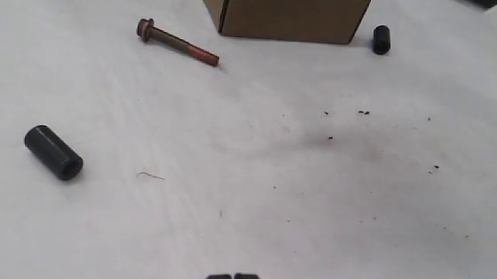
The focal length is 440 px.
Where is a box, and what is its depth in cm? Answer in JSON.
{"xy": [284, 17], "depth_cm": 42.2}
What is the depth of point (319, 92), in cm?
39.6
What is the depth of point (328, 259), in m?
0.272
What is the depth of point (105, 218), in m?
0.254
